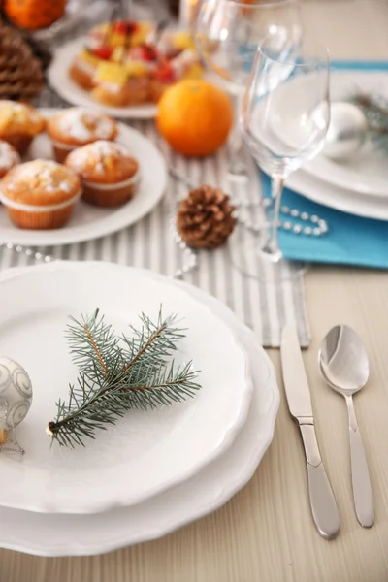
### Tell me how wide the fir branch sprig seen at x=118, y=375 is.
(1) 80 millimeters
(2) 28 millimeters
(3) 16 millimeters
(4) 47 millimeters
1

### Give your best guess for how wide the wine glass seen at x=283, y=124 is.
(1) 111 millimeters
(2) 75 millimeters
2

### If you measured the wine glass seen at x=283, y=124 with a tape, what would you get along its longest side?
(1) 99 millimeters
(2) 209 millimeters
2

